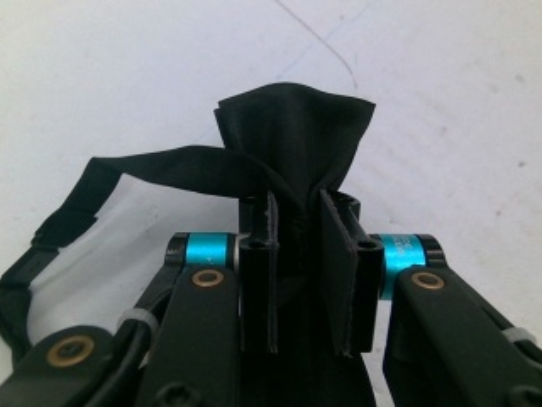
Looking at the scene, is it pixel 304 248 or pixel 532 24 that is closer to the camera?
pixel 304 248

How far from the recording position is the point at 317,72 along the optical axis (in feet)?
0.554

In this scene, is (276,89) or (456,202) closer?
(276,89)

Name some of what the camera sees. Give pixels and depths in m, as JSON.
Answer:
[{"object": "black strap", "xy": [71, 211], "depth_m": 0.139}]

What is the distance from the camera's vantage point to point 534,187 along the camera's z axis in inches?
6.16

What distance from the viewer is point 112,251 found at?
13.8 cm

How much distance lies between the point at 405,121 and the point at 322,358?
11.7cm

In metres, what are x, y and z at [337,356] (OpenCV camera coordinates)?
(0.015, 0.035, 0.084)

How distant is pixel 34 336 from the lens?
123mm

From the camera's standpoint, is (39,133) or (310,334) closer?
(310,334)

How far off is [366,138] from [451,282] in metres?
0.098

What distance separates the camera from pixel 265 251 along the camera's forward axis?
7.7cm

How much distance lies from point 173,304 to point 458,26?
19.2cm

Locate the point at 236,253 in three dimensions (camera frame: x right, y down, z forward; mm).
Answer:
(-8, 11, 84)

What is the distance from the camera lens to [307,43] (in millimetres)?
174

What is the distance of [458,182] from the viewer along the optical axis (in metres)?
0.155

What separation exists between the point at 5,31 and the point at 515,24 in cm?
24.7

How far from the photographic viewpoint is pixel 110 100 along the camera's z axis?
15.8cm
